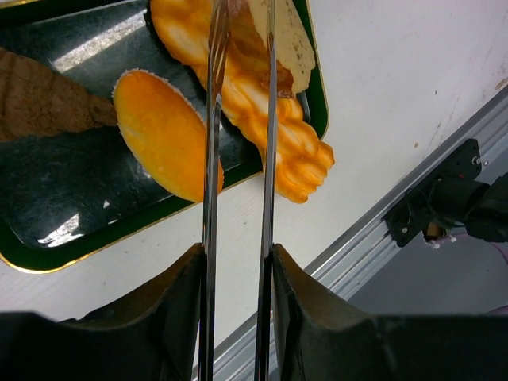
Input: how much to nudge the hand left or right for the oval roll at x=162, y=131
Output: left: 6.1 centimeters
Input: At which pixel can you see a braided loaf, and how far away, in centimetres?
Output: x=294, y=151, 29.5 centimeters
